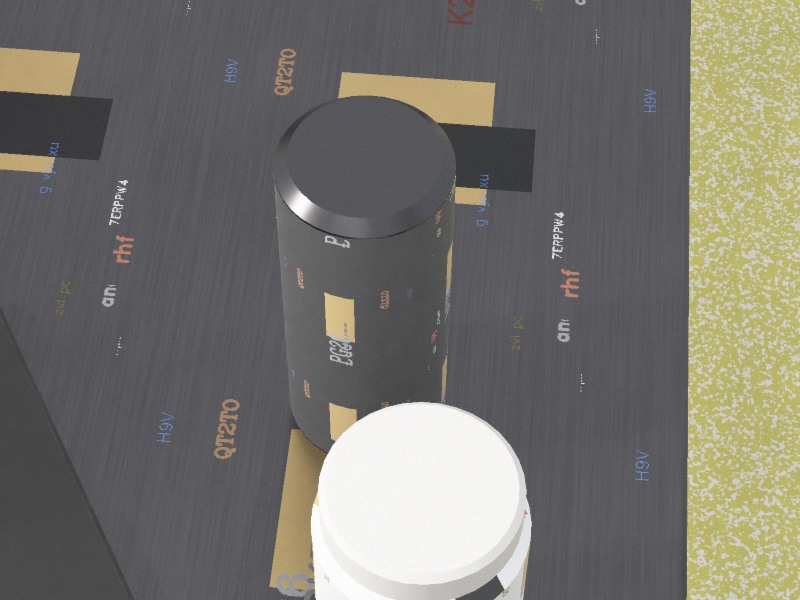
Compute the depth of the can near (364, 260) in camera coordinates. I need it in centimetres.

Roughly 56.7 cm.

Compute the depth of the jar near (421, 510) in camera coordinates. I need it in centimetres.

Roughly 53.2 cm.

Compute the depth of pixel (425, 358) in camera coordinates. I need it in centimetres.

Roughly 62.4 cm.

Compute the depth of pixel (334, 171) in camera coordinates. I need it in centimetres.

Roughly 56.7 cm.

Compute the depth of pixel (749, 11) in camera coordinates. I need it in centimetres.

Roughly 170.2 cm.

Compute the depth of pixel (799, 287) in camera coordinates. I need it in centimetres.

Roughly 153.5 cm.

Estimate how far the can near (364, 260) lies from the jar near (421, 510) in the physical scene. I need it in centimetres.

The distance is about 7.8 cm.

